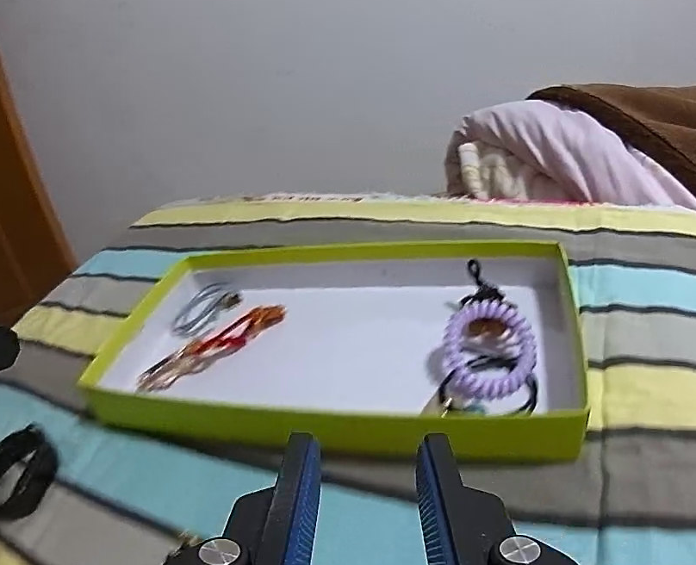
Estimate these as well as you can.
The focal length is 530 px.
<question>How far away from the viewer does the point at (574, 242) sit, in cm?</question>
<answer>approx. 37.7 centimeters</answer>
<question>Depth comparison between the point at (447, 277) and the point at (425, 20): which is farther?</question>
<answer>the point at (425, 20)</answer>
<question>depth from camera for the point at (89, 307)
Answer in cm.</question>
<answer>approx. 43.3 centimeters</answer>
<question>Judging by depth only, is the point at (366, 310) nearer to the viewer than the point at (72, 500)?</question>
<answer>no</answer>
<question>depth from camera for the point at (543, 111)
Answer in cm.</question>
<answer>approx. 65.4 centimeters</answer>
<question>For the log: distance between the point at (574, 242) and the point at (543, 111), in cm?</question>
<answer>approx. 35.4 centimeters</answer>
